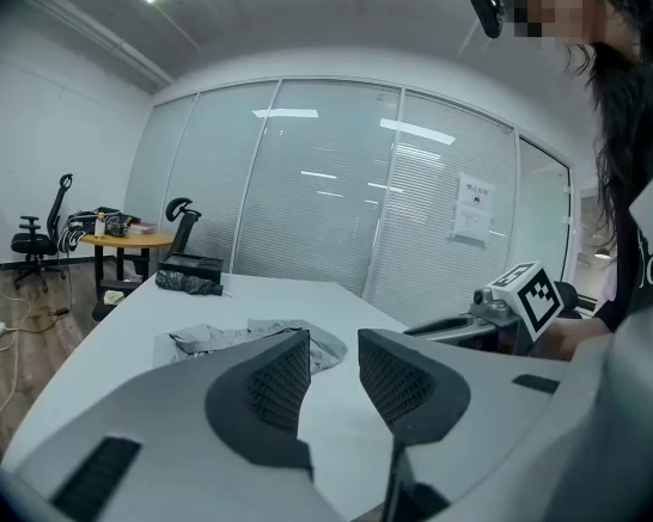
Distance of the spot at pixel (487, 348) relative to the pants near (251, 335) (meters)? approx 0.472m
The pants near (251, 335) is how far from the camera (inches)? Depth: 17.0in.
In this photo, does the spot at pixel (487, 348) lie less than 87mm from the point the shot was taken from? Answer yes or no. No.
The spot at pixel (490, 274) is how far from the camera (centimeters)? Approximately 111.5cm.
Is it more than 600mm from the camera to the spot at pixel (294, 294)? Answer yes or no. Yes.
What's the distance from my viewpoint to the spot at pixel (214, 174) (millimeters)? Looks like 1367mm.
